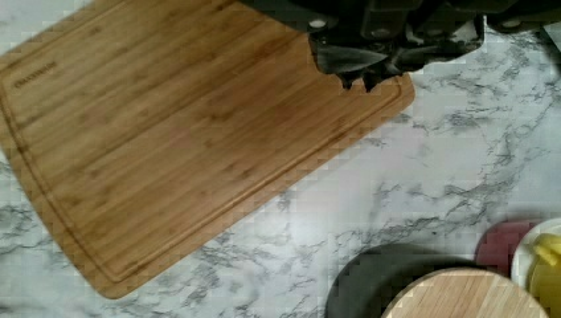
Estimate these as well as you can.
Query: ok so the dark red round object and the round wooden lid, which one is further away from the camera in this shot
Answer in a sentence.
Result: Between the dark red round object and the round wooden lid, the more distant from the lens is the dark red round object.
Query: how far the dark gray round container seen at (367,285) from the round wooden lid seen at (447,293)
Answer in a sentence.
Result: The distance of the dark gray round container seen at (367,285) from the round wooden lid seen at (447,293) is about 3in.
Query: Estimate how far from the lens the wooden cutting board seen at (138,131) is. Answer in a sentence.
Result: The wooden cutting board seen at (138,131) is at a depth of 17in.
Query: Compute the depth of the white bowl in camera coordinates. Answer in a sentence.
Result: The white bowl is at a depth of 14in.
